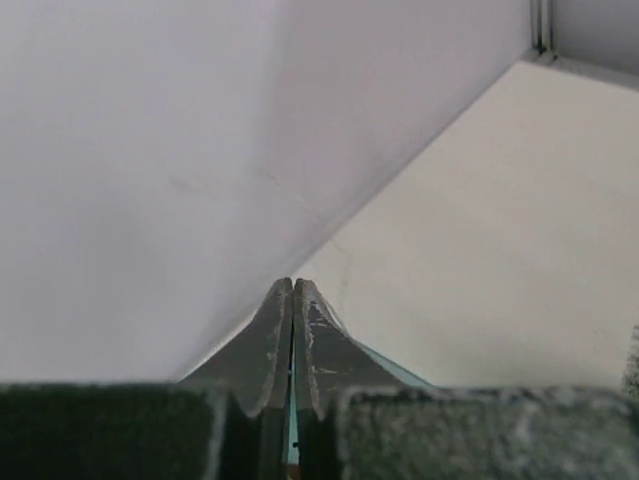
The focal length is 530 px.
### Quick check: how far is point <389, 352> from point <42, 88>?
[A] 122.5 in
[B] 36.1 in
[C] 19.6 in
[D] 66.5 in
C

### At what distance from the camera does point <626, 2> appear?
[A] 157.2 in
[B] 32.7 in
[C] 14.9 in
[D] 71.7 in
B

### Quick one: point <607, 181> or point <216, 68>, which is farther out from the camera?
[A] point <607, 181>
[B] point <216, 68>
A

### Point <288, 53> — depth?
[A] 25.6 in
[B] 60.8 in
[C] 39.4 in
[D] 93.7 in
A

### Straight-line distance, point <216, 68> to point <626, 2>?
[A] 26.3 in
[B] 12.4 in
A

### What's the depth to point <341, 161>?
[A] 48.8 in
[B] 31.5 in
B

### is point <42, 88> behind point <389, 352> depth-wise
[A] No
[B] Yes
A

